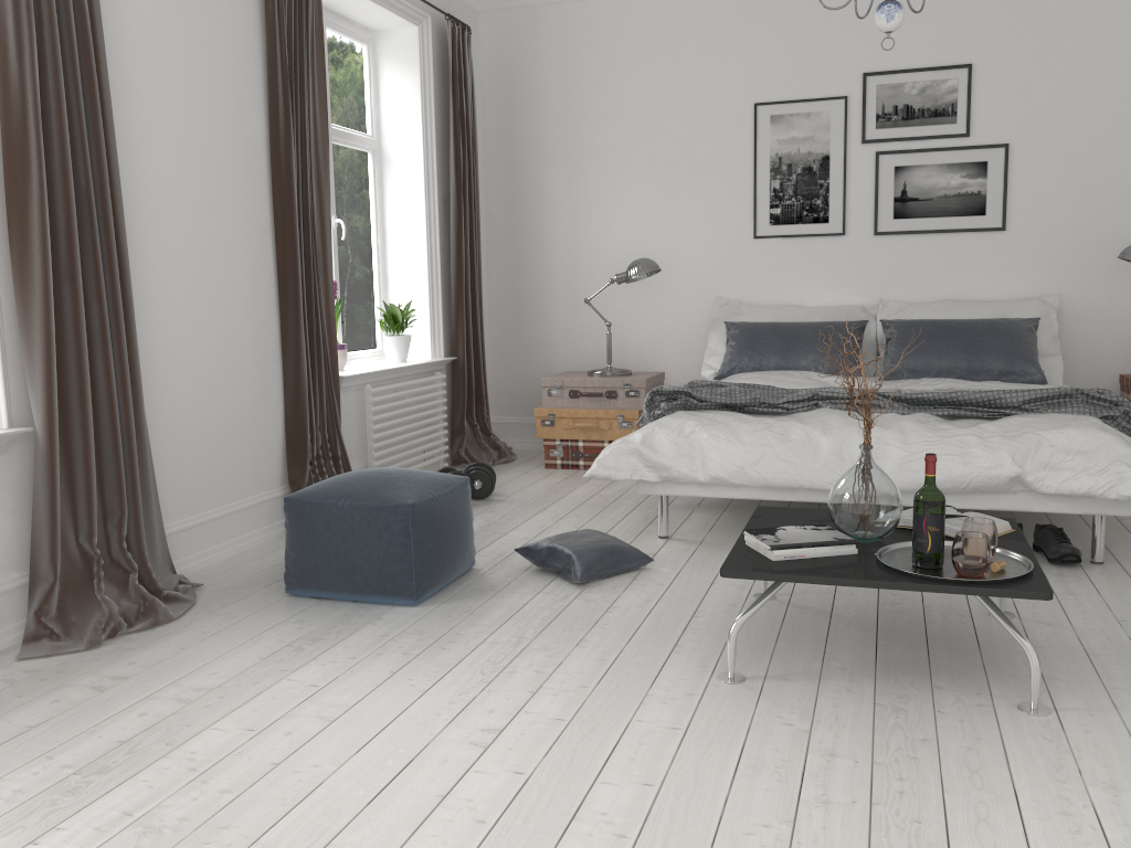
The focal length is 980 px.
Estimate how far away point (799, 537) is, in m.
2.817
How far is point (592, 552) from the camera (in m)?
3.712
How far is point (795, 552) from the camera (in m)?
2.813
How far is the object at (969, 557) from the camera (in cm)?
252.8
